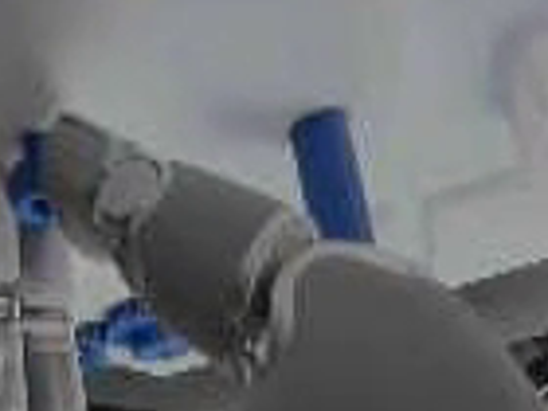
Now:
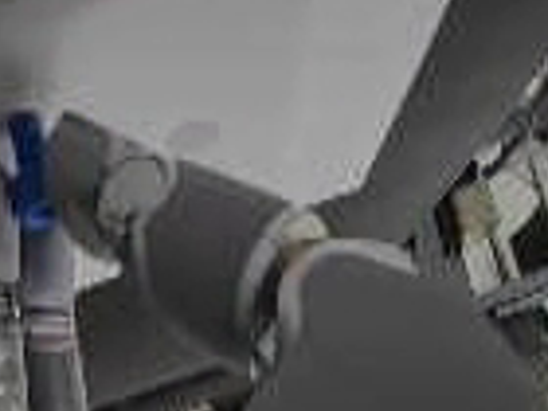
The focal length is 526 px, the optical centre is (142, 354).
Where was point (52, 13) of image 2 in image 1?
out of view
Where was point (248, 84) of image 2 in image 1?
out of view
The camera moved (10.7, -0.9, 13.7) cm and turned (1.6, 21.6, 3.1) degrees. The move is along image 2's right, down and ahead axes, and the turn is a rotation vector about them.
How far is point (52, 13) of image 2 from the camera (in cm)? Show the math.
Same point in image 1: out of view, so can't triangulate
Depth by eye ≈ 9.2 cm
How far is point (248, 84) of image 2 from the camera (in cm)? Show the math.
Same point in image 1: out of view, so can't triangulate
Depth by eye ≈ 13.6 cm
